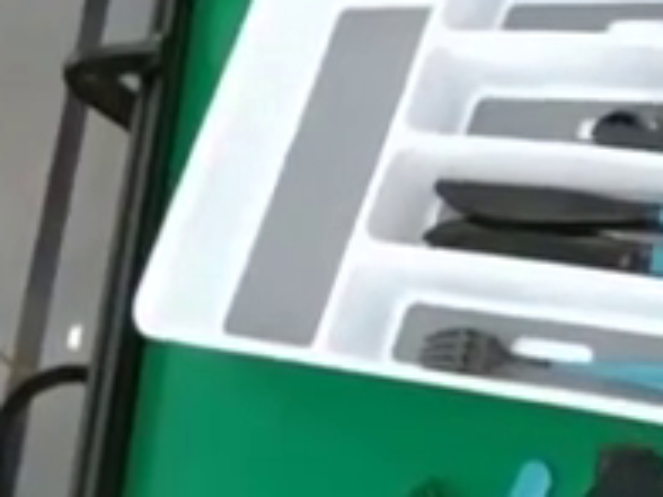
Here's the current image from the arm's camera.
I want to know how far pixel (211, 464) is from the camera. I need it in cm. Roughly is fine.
Estimated at 60 centimeters.
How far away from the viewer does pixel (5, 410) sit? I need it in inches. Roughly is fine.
Its depth is about 67 inches.
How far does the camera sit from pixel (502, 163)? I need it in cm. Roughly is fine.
Estimated at 54 centimeters.
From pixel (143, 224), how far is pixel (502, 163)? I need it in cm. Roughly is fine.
Around 25 centimeters.
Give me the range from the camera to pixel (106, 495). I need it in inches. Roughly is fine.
Roughly 25 inches from the viewpoint.
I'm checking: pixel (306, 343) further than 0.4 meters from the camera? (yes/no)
yes
